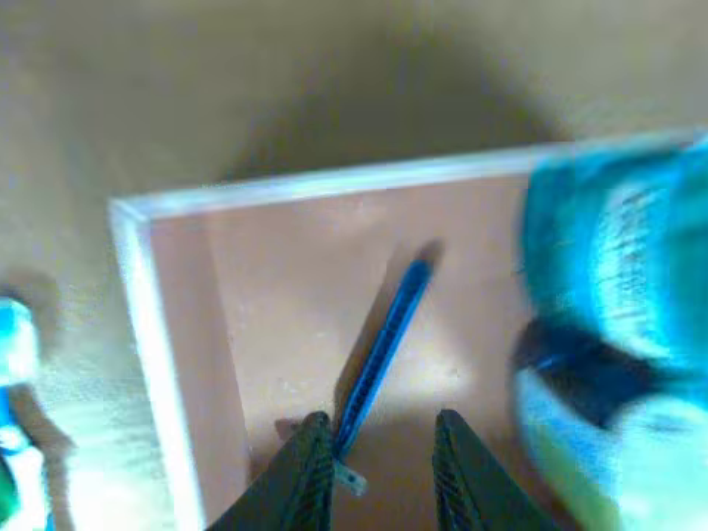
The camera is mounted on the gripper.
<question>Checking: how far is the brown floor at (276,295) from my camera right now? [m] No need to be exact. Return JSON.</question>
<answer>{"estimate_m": 0.24}</answer>
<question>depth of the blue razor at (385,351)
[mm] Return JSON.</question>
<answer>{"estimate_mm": 241}</answer>
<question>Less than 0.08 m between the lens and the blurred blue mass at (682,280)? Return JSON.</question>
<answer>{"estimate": false}</answer>
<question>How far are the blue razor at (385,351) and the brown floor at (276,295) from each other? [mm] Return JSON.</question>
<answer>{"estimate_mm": 61}</answer>
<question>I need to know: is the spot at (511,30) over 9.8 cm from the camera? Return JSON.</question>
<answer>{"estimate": true}</answer>
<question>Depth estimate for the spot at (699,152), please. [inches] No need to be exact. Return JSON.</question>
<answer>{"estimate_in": 5}</answer>
